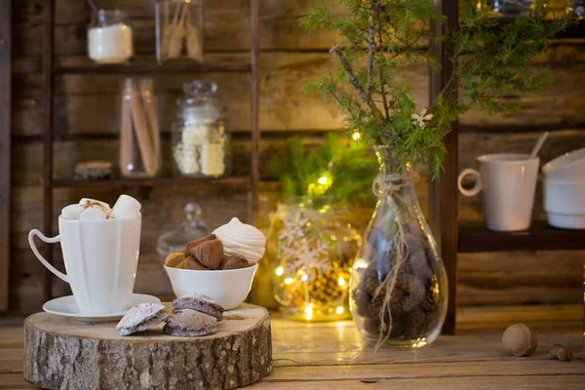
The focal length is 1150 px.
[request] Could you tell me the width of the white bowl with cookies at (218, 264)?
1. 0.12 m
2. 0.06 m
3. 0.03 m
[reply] 1.
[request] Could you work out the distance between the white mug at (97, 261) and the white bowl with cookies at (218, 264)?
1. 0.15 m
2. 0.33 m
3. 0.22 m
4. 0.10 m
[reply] 1.
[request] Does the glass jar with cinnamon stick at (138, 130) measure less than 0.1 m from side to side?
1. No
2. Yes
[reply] 2.
